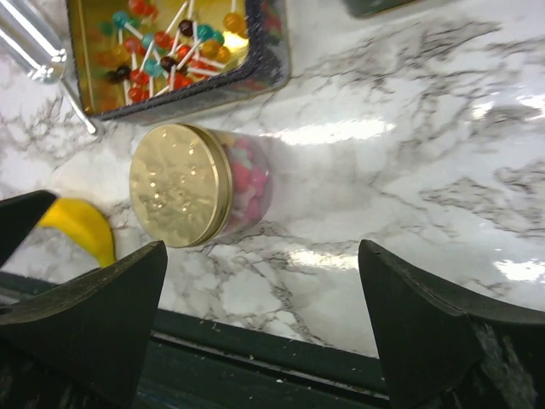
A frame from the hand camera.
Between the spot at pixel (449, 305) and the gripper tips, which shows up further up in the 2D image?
The gripper tips

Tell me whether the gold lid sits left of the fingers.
Yes

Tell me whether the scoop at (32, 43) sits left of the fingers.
Yes

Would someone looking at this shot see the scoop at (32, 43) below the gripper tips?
No

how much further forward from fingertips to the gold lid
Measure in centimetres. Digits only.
7.2

